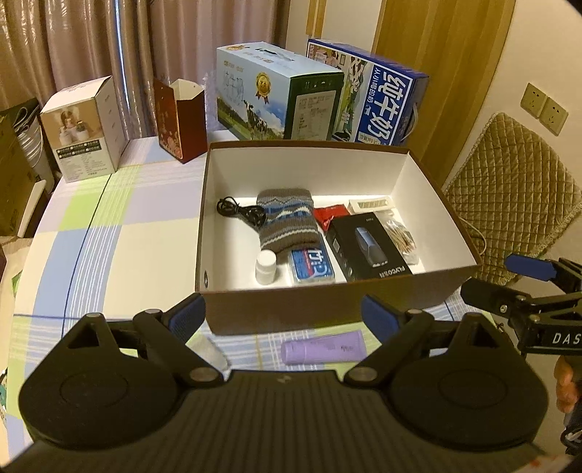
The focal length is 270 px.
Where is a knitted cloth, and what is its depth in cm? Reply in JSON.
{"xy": [290, 227], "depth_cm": 37.6}
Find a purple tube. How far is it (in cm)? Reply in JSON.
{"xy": [342, 347], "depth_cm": 30.5}
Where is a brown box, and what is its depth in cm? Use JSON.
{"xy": [180, 115], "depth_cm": 43.8}
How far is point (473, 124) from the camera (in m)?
0.75
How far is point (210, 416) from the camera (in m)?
0.04
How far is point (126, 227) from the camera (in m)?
0.40
